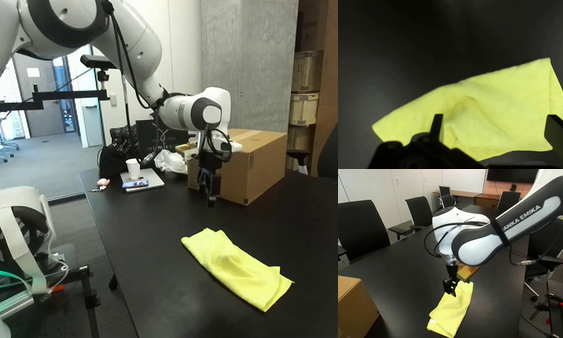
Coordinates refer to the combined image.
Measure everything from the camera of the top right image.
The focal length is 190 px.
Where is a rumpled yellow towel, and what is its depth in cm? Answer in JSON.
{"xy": [494, 103], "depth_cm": 34.2}
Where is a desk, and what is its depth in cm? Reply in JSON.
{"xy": [370, 64], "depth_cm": 38.4}
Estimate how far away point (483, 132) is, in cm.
35.0
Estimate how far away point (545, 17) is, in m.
0.325
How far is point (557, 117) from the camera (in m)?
0.147
